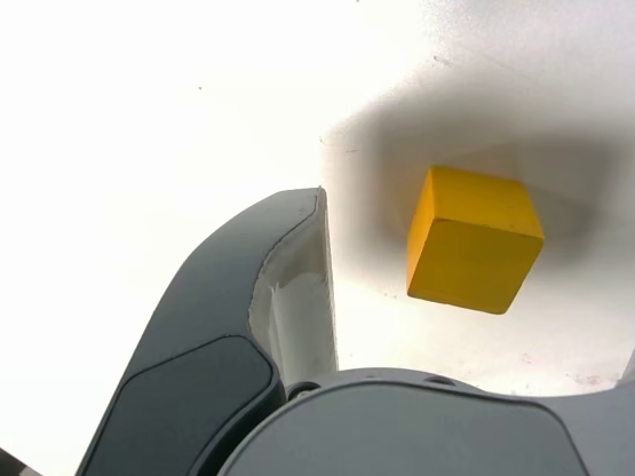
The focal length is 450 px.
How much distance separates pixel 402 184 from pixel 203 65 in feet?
0.316

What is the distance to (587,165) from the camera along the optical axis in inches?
6.91

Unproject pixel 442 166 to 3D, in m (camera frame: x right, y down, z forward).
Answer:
(0.052, -0.030, 0.187)

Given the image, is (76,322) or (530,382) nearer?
(530,382)

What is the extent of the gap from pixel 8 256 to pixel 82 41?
0.513ft

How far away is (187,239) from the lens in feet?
0.774

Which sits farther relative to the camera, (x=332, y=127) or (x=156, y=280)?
(x=156, y=280)

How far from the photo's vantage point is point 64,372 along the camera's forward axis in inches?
13.27

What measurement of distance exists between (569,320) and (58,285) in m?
0.293

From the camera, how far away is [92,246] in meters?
0.252

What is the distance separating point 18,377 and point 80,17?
30.2 cm

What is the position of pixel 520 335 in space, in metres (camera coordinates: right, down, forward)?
(0.108, 0.052, 0.236)

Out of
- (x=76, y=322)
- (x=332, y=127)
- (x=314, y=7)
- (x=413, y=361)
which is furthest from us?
(x=76, y=322)

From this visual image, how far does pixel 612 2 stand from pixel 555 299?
5.20 inches

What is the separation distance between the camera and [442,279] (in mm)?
172

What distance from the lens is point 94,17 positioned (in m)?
0.175

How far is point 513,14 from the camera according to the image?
0.490 ft

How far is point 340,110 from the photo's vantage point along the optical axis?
0.180 meters

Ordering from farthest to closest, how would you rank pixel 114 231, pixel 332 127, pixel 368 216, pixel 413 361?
pixel 413 361 → pixel 114 231 → pixel 368 216 → pixel 332 127

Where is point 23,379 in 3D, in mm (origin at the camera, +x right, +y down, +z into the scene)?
(-234, 112, 355)

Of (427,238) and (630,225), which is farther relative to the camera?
(630,225)

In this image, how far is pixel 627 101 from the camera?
0.522 feet

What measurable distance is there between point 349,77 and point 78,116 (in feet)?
0.412
